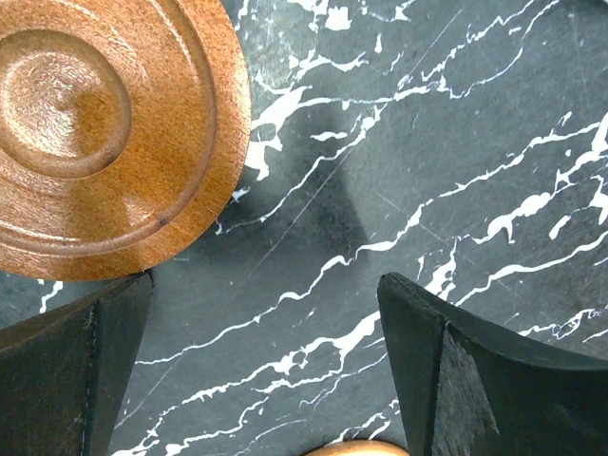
Q1. How far is the surface at column 370, row 89 from me, looking through this camera in millimetres? Roughly is fine.
A1. 138

Q2. Looking at this photo, what's the depth of the surface at column 489, row 31 in millimetres? Roughly is fine.
A2. 138

Q3. From the camera's point of view, is the surface at column 334, row 368 or the surface at column 108, row 242 farther away?
A3. surface at column 334, row 368

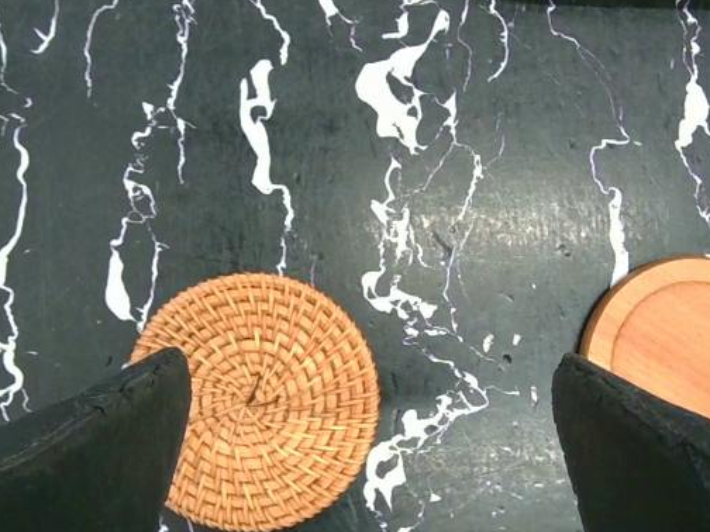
Q4. How far is the surface at column 68, row 411 from me, looking through this camera in millimetres? Roughly is fine.
A4. 103

Q5. Looking at this photo, what's the depth of the surface at column 193, row 445 in millimetres? Roughly is fine.
A5. 228

